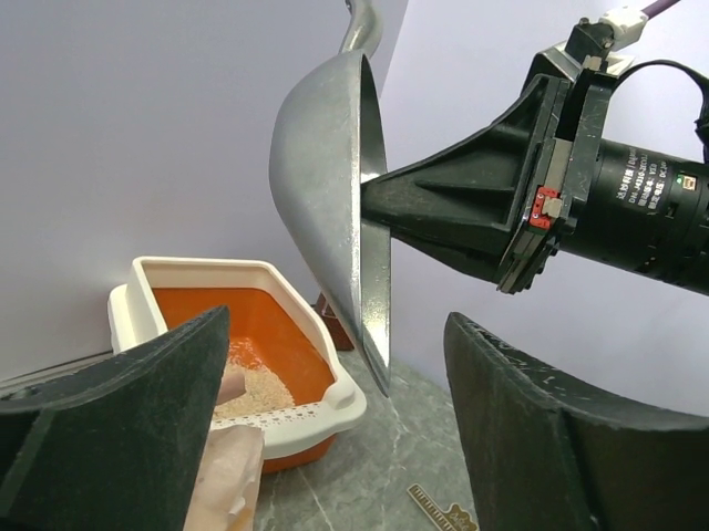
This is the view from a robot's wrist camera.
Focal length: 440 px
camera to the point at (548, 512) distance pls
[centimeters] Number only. 7.2
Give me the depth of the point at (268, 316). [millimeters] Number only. 792
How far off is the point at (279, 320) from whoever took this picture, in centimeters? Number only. 75.9
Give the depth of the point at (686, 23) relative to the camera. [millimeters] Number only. 591
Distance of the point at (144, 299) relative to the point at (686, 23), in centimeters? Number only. 82.9
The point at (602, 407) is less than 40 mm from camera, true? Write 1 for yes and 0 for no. 0
